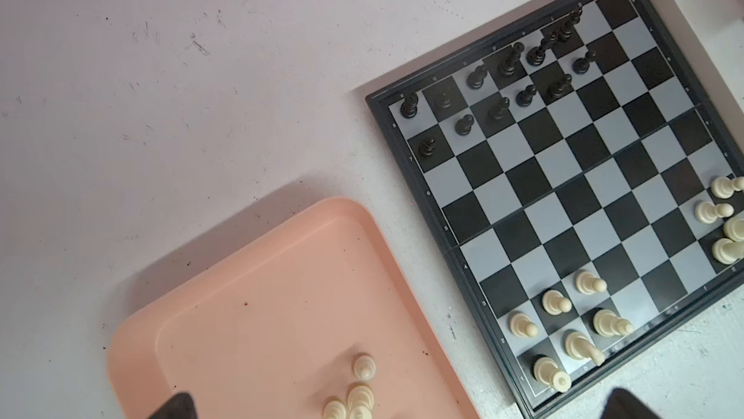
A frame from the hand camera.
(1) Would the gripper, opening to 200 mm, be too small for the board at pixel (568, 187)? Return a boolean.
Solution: True
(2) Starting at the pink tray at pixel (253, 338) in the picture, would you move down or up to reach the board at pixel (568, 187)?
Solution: Up.
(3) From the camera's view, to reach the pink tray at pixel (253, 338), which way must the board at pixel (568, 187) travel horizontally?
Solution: Left.
